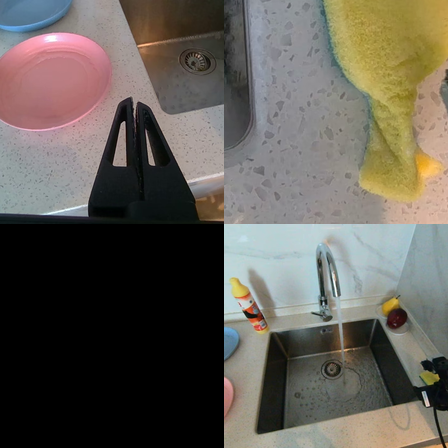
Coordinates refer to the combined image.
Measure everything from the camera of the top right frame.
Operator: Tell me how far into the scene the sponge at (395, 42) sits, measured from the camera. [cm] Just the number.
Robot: 13.5
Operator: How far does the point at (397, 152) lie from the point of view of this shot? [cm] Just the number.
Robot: 14.8
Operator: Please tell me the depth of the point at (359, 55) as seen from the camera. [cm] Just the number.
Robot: 13.3
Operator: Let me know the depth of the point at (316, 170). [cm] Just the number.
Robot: 15.2
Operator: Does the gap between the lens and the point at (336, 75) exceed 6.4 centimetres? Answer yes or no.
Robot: yes
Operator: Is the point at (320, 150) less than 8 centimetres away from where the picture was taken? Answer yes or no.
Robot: no
